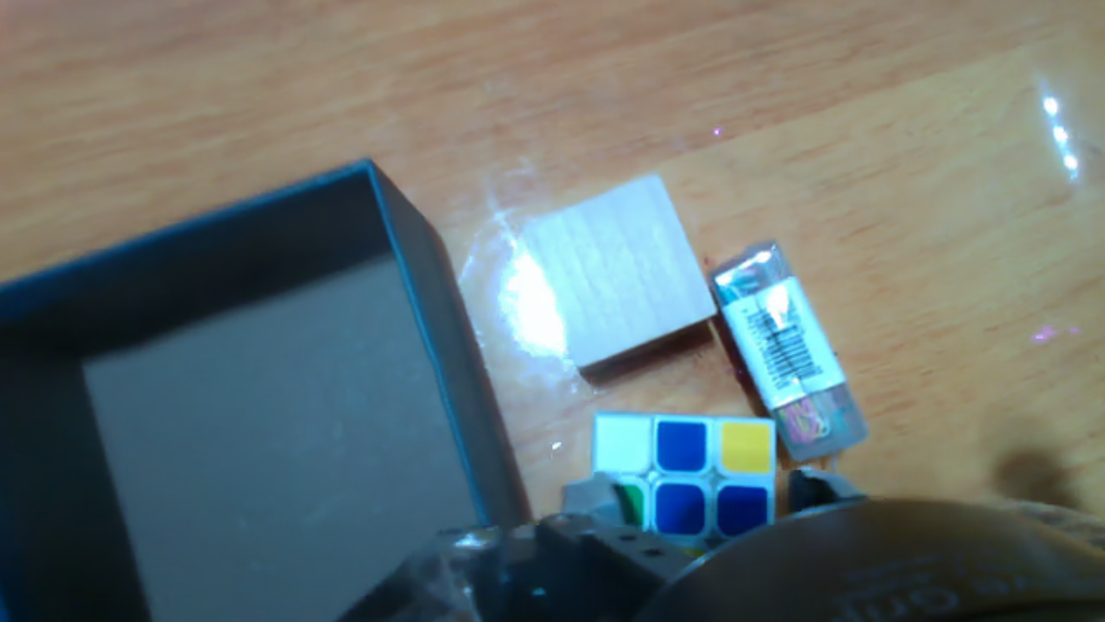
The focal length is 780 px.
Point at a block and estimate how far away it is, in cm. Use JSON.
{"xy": [608, 247], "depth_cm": 24.9}
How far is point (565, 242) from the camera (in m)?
0.250
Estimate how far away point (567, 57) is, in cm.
30.8
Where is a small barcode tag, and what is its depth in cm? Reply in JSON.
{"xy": [788, 355], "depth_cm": 24.1}
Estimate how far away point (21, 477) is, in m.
0.252
